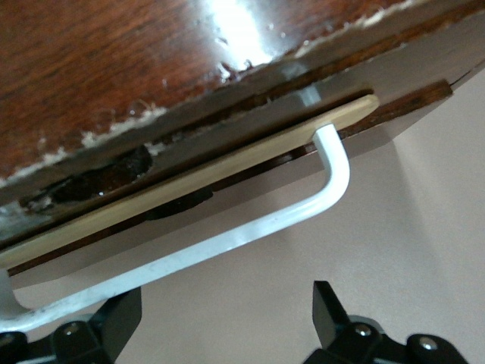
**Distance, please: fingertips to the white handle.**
0.095 m.

